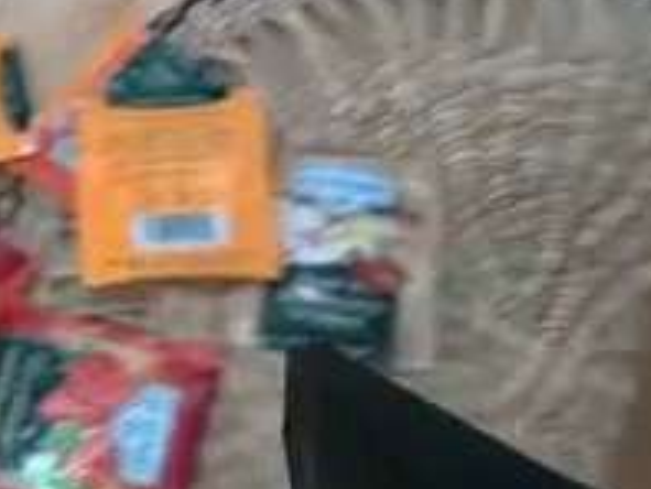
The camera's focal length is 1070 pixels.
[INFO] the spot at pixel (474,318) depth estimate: 36 centimeters.
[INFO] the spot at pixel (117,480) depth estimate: 31 centimeters.
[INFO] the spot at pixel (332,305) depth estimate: 35 centimeters.
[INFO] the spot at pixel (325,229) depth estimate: 36 centimeters.
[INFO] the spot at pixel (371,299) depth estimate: 36 centimeters.
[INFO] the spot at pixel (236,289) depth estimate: 35 centimeters.
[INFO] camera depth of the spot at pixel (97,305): 35 centimeters.
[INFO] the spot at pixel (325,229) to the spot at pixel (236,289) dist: 4 centimeters.
